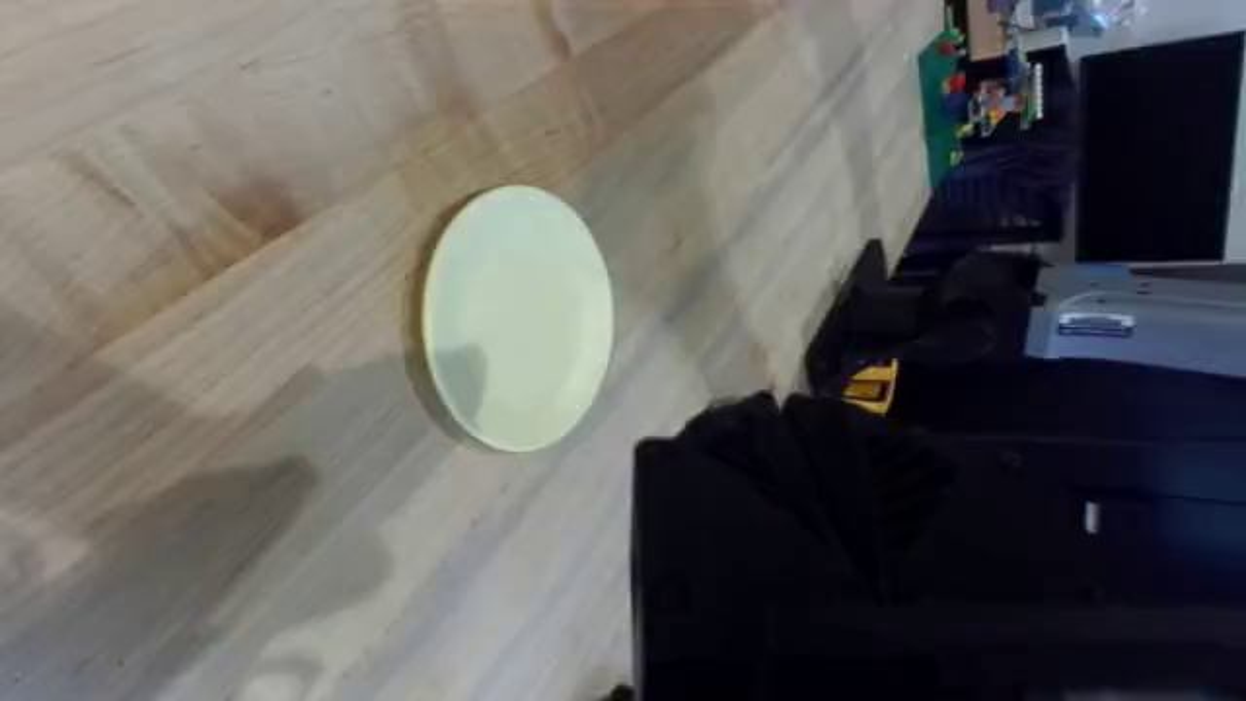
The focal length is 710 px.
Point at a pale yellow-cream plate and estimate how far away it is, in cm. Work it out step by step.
Pixel: (518, 318)
Edge pixels: (516, 185), (516, 452)
Size in the image = 452 - 185 = 267 px
Actual size ~ 11.5 cm
Distance from the camera = focal length * actual size / size in the image = 710 * 11.5 / 267 = 30.6 cm
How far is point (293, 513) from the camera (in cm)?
23.6
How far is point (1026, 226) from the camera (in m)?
1.637
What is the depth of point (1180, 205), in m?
1.955
